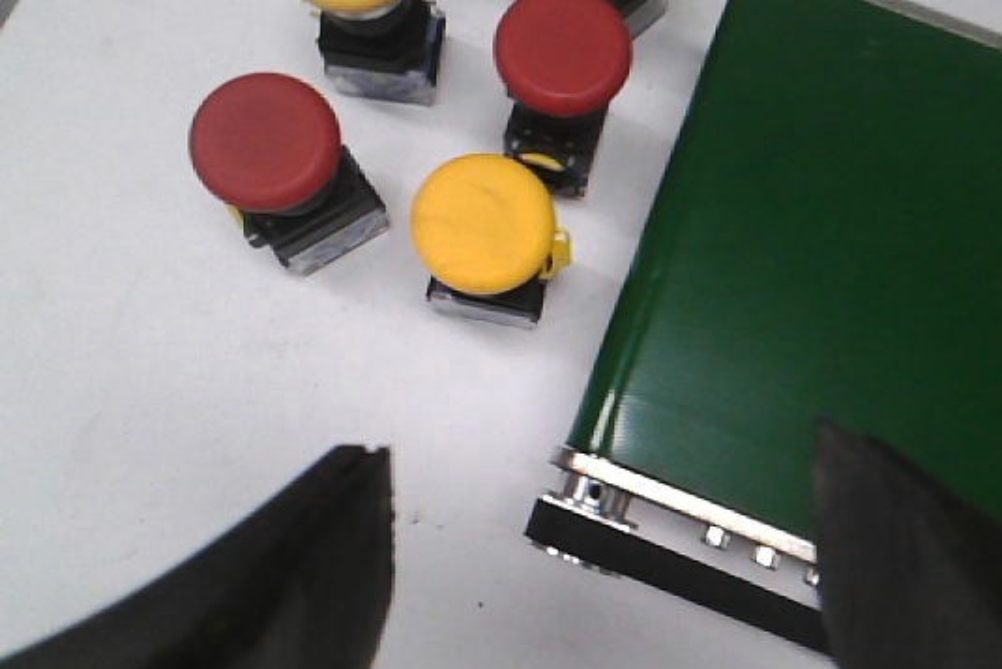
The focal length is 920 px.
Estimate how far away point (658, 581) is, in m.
0.24
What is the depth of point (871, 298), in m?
0.25
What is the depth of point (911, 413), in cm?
24.5
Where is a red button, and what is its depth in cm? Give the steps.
Pixel: (265, 132)
Edge pixels: (190, 142), (339, 142)
Span in pixels = 339 - 190 = 149 px
Physical span ≈ 3.8 cm
Distance from the camera = focal length · physical span / span in pixels = 920 · 3.8 / 149 = 23.5 cm
